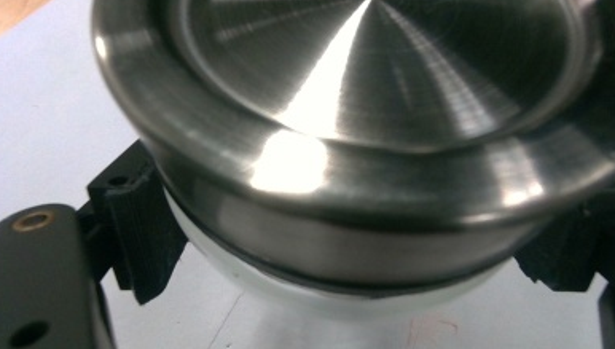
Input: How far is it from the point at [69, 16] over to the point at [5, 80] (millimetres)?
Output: 79 mm
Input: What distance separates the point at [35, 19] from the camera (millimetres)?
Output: 307 mm
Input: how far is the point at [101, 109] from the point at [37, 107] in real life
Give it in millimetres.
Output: 49 mm
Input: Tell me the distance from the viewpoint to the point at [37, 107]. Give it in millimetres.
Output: 259 mm
